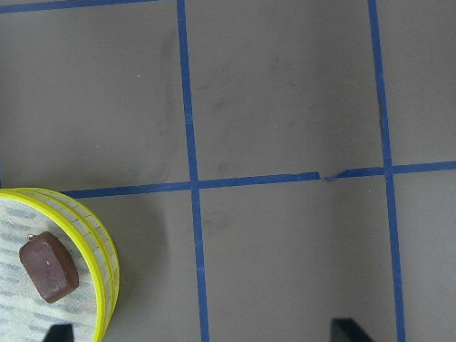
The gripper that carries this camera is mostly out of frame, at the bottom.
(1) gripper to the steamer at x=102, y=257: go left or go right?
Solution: Left.
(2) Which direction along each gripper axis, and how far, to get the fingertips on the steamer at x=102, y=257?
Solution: 81 mm left, then 53 mm down, then 273 mm forward.
